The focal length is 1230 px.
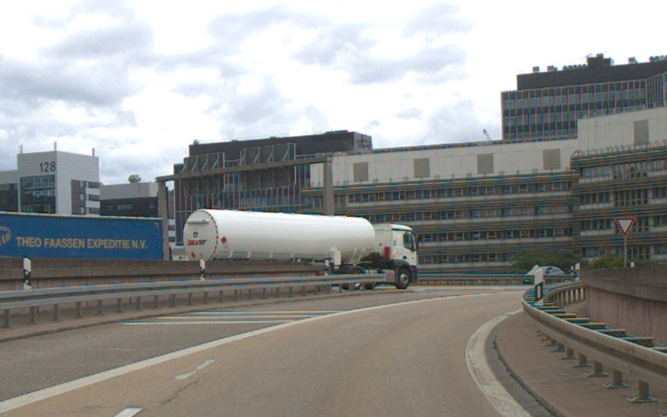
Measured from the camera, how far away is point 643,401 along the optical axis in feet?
40.0

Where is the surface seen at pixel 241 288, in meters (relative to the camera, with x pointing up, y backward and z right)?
(-2.33, -37.38, -2.82)

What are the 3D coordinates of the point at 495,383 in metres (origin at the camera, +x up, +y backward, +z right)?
(-2.08, -15.32, 2.00)

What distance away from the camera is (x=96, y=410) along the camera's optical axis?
38.7ft

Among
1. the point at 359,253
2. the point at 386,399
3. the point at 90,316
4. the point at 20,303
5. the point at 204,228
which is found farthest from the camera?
the point at 359,253

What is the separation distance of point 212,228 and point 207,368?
35.5m

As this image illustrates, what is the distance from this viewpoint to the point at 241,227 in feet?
173

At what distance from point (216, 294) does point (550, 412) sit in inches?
1073

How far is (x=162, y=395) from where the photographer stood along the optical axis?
43.2ft

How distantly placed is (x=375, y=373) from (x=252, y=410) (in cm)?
439

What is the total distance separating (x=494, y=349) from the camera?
2114 cm

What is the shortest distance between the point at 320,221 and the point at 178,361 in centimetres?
3976

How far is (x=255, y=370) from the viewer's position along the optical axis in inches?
641

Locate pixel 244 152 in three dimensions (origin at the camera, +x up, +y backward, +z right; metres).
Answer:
(3.29, -75.80, -5.53)

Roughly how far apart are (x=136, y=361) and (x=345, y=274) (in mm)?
35729

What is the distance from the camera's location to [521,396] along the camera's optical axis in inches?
547

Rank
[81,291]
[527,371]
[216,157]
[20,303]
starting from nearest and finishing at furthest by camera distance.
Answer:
[527,371], [20,303], [81,291], [216,157]

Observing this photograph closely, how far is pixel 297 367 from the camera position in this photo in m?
17.0

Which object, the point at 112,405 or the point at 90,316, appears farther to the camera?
the point at 90,316

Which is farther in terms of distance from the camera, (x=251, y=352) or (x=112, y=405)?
(x=251, y=352)

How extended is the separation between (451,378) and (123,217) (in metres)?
52.8

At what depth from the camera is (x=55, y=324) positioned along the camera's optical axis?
23959mm

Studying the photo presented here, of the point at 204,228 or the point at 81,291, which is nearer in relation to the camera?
the point at 81,291
